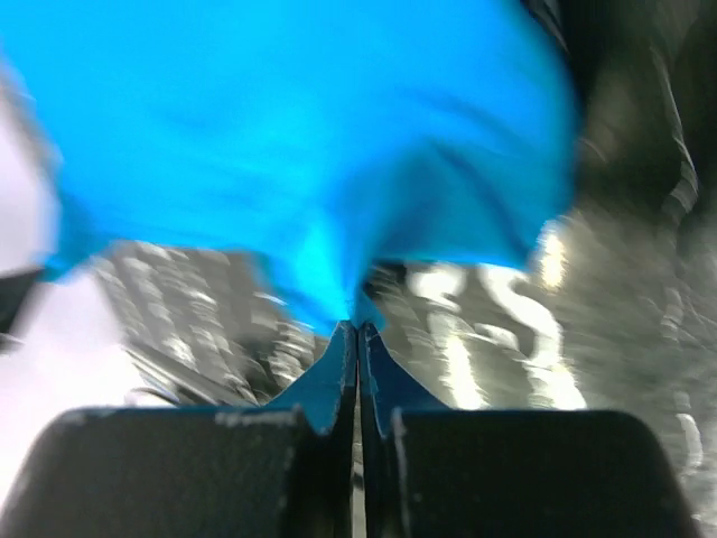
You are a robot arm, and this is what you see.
(1) Can you tell me whether the spot at (87, 270) or the spot at (243, 281) is closer to the camera?
Solution: the spot at (243, 281)
(2) Quick one: depth of the spot at (463, 179) (centimeters)?
Solution: 17.1 cm
(3) Which of the spot at (666, 386) or the spot at (261, 192) is the shorter distance from the camera?
Solution: the spot at (666, 386)
(4) Who's farther from the camera here, the spot at (657, 224) or the spot at (466, 370)?
Solution: the spot at (466, 370)
(5) Tell me how far it is between the spot at (243, 281) and the spot at (657, 224). (in centimeters)
Solution: 29.1 cm
